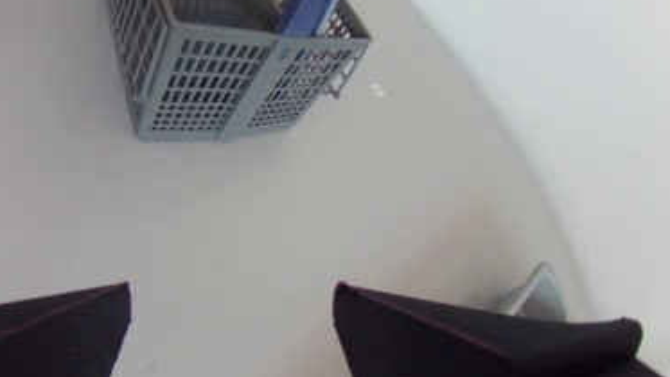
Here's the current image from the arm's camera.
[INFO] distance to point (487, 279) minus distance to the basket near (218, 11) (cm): 17.6
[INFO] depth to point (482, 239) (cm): 45.5
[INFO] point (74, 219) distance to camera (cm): 22.0
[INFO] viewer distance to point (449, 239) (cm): 41.8
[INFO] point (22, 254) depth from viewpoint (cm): 19.0
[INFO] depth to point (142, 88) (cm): 22.5
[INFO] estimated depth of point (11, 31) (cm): 24.3
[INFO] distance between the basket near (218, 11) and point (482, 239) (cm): 36.8
